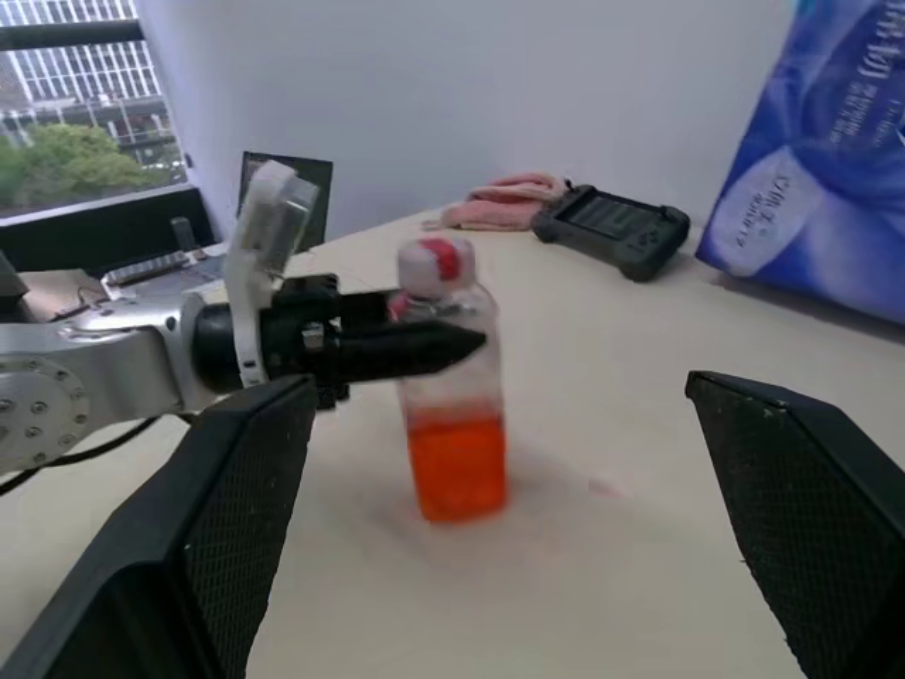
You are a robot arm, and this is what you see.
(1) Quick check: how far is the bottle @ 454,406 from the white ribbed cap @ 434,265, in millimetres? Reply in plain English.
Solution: The vector from the bottle @ 454,406 to the white ribbed cap @ 434,265 has a length of 72 millimetres.
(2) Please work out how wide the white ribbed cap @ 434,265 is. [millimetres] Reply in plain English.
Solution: Side to side, the width of the white ribbed cap @ 434,265 is about 35 millimetres.
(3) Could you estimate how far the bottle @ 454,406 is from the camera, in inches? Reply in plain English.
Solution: The estimated depth of the bottle @ 454,406 from the camera is 11.0 inches.
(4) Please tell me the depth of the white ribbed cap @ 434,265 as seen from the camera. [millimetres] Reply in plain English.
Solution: Measured from the camera, the white ribbed cap @ 434,265 is 256 millimetres away.
